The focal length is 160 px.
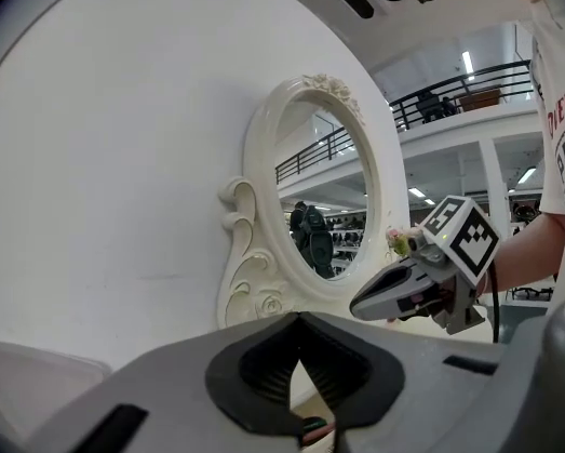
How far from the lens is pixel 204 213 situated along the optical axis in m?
0.285

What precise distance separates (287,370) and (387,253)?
0.661 metres

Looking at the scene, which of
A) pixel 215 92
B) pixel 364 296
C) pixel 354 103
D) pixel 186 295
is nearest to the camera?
pixel 364 296

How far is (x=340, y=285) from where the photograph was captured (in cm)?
40.7

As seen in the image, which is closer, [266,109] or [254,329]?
[254,329]

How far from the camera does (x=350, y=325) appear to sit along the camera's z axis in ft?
0.258

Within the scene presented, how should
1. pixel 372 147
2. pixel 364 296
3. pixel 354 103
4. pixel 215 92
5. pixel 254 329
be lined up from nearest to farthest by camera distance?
pixel 254 329, pixel 364 296, pixel 215 92, pixel 354 103, pixel 372 147

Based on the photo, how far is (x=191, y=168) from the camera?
276mm

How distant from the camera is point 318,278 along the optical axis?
357 mm

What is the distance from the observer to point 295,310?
1.084 ft

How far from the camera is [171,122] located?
25.4cm

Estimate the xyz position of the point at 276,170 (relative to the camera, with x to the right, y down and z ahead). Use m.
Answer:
(-0.014, -0.115, 0.327)

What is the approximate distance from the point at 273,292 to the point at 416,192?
5884mm

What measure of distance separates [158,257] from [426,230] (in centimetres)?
39.8

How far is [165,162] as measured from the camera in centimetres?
25.2

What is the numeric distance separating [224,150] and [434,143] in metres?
3.204

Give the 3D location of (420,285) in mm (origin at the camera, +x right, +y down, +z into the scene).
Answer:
(148, 63, 135)

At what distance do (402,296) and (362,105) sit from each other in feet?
2.597

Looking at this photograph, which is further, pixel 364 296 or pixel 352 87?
pixel 352 87

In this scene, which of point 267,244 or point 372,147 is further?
point 372,147

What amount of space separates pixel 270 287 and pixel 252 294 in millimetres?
37

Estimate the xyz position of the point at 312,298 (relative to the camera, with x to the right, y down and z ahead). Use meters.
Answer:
(0.070, 0.170, 0.357)

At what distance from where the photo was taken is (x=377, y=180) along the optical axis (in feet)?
1.868
